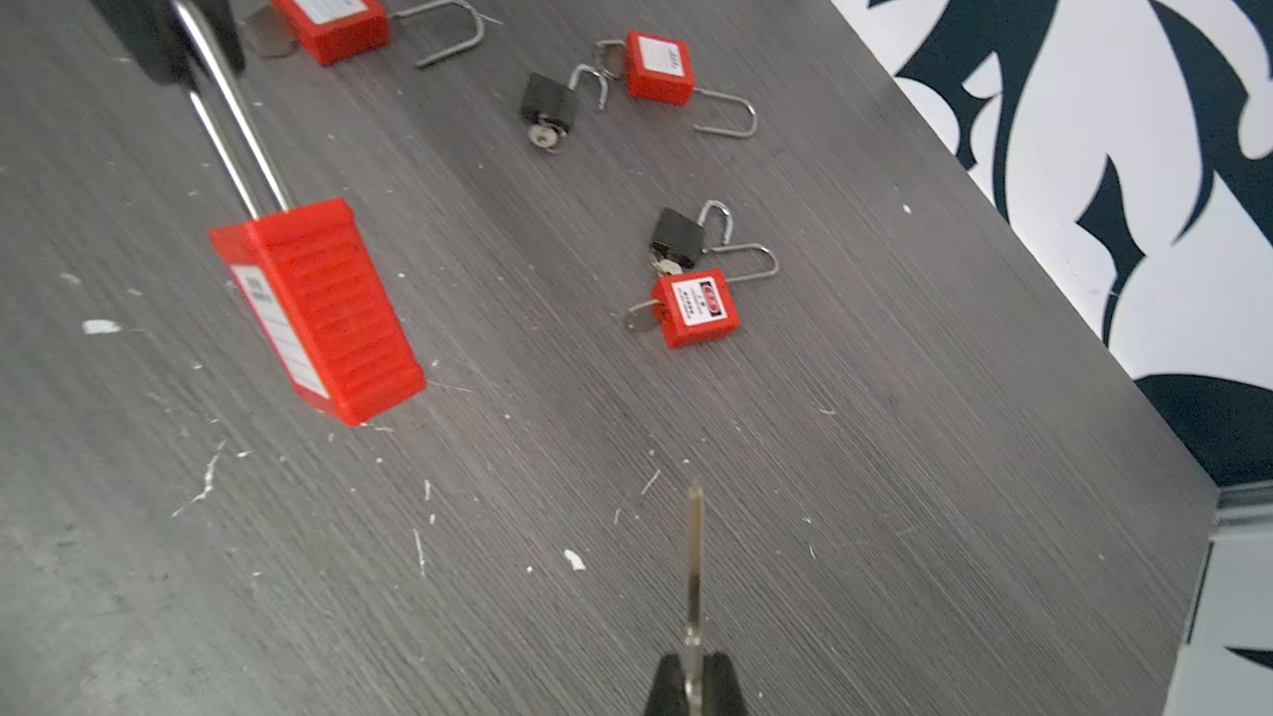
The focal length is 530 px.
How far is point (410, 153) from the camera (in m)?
0.31
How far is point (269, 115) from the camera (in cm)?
28.7
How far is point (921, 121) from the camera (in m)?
0.52
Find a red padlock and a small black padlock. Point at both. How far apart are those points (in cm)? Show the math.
Red padlock: at (295, 256), depth ≈ 11.1 cm
Small black padlock: at (547, 108), depth ≈ 34.2 cm
Gap across the image ≈ 13.9 cm
Depth gap = 34.2 - 11.1 = 23.1 cm
Total distance = sqrt(gap across the image^2 + depth gap^2) = sqrt(13.9^2 + 23.1^2) = 27.0 cm
